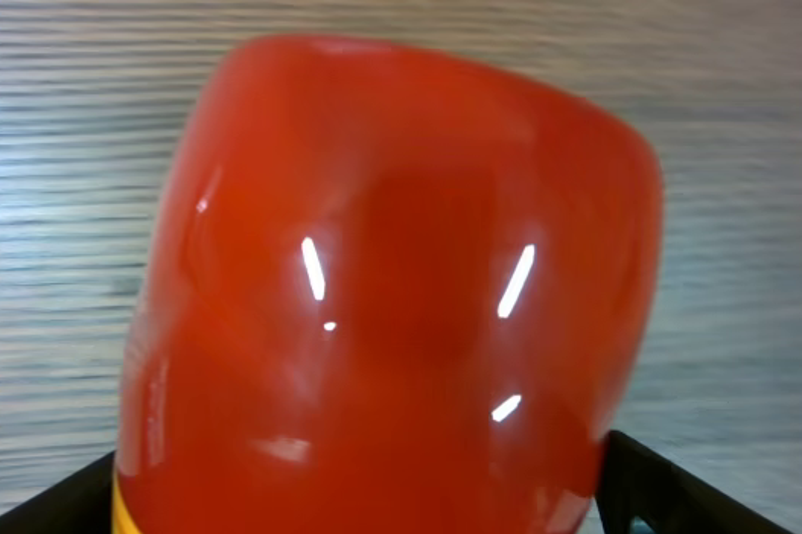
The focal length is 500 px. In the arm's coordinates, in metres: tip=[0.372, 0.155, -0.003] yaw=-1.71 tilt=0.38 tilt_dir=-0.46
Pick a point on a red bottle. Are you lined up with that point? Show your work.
Red bottle: pixel (393, 309)
Spot straight below the gripper: (385, 453)
Offset right in the image ≈ 0.001 m
Offset up in the image ≈ 0.027 m
Image right, in the arm's axes = (cos(yaw), sin(yaw)) = (cos(-1.71), sin(-1.71)) = (-0.139, -0.990)
Image up, in the arm's axes = (-sin(yaw), cos(yaw)) = (0.990, -0.139)
Move = offset right · image right + offset up · image up = 0.001 · (-0.139, -0.990) + 0.027 · (0.990, -0.139) = (0.027, -0.005) m
Goal = tip + move = (0.372, 0.155) + (0.027, -0.005) = (0.399, 0.150) m
Length of the move = √(0.027² + (-0.005)²) = 0.027 m
Lined up (within 0.02 m)? 0.027 ≥ 0.02, so no
